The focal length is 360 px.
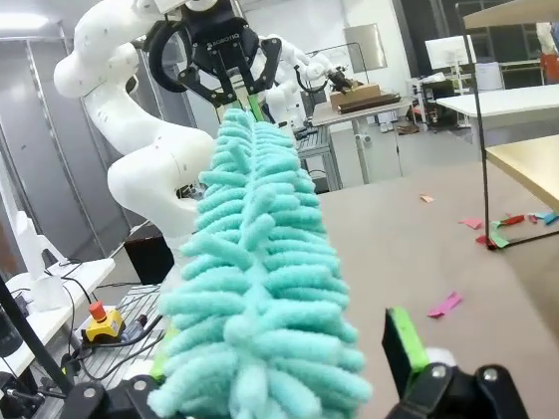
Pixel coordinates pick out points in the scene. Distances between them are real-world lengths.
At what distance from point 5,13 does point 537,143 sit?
3.623 m

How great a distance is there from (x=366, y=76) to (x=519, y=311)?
5583 millimetres

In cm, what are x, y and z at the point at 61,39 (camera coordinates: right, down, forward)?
(-256.3, -203.1, 334.4)

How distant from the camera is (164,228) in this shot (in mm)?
719

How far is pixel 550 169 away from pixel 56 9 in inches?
151.39

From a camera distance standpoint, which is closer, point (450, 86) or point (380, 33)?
point (450, 86)

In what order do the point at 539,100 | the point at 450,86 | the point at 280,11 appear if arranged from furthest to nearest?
the point at 280,11 → the point at 450,86 → the point at 539,100

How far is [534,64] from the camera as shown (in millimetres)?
4788

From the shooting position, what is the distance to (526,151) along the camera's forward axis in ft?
1.266

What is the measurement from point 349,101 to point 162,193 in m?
1.801

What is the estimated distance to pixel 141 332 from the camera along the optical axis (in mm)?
782

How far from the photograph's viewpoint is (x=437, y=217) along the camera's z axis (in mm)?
633

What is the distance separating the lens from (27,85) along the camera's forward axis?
2.930 m

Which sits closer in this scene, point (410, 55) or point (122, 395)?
point (122, 395)

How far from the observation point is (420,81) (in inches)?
186.73

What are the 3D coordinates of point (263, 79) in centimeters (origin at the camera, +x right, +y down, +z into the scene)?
(-1.8, -15.0, 39.4)

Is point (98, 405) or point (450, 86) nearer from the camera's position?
point (98, 405)

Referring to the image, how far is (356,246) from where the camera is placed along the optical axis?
62.9 centimetres

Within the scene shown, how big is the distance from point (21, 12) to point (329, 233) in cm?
343.8

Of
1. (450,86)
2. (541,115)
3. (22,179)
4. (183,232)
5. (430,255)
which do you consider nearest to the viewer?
(430,255)

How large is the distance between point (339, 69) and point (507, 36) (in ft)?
16.748

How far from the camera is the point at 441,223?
0.610 meters

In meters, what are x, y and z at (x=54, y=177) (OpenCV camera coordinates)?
(-2.420, -0.355, 3.325)
